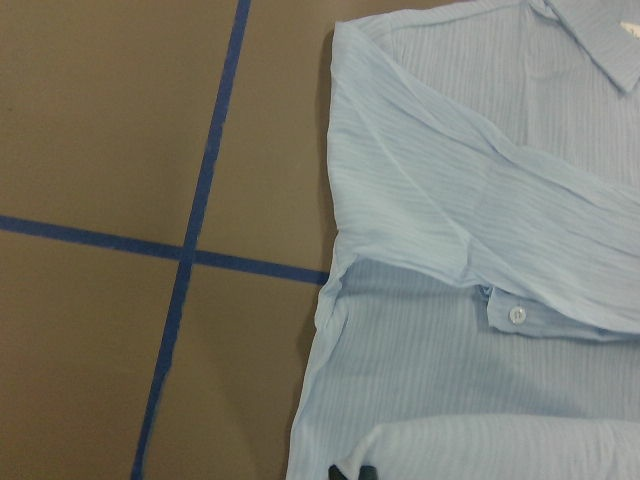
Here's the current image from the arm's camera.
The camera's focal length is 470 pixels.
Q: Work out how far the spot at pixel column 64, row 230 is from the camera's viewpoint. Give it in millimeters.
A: 312mm.
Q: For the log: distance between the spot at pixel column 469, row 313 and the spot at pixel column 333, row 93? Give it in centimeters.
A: Looks like 20.0cm.
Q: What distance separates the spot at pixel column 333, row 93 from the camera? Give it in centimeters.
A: Estimated at 37.0cm.
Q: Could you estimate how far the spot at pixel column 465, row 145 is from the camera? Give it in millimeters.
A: The depth is 379mm.
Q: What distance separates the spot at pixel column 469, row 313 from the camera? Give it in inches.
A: I'd say 13.5in.
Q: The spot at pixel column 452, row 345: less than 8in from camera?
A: no
